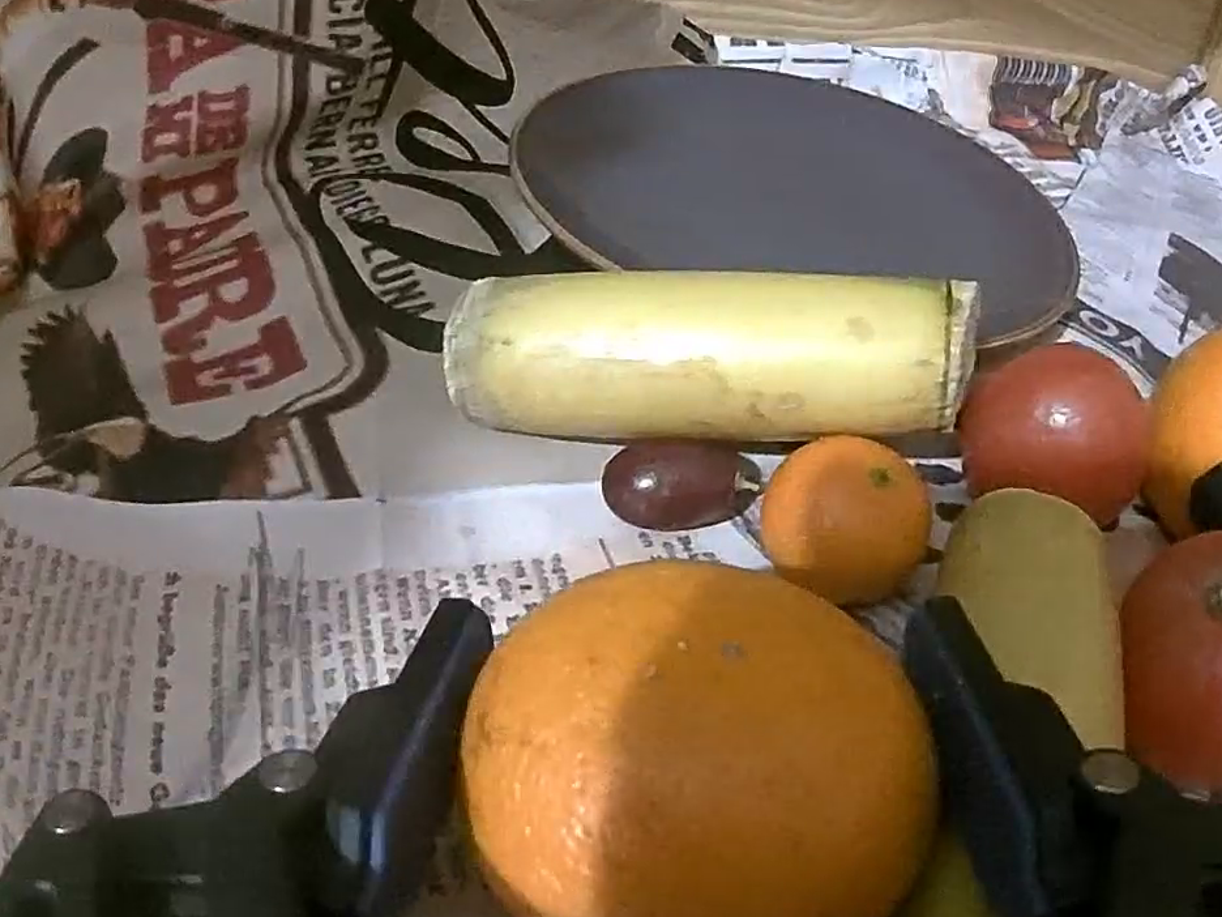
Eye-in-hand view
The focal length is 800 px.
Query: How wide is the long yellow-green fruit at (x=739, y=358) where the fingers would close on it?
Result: 3.3 centimetres
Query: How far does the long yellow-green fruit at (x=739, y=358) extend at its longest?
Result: 10.8 centimetres
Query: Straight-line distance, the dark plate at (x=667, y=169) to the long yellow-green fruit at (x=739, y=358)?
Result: 14.0 centimetres
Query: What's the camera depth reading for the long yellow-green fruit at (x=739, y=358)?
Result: 15.4 centimetres
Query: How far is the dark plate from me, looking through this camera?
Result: 27.2 centimetres
